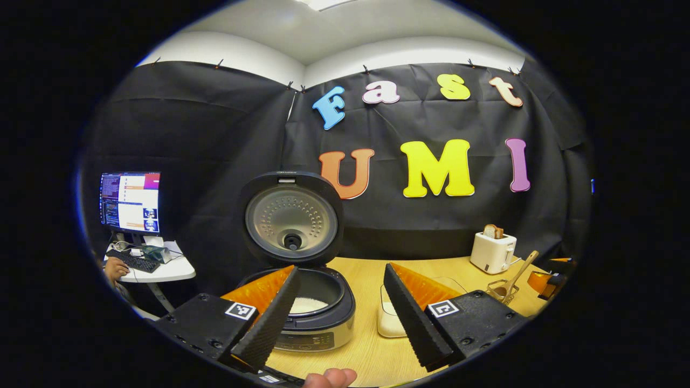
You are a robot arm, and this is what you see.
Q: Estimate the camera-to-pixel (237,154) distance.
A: 808 millimetres
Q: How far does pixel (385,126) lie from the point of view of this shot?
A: 763 millimetres
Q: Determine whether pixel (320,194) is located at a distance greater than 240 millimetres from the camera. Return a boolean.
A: true
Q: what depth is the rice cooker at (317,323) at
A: 168 millimetres
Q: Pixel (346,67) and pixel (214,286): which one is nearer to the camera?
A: pixel (214,286)
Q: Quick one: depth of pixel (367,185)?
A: 803 millimetres
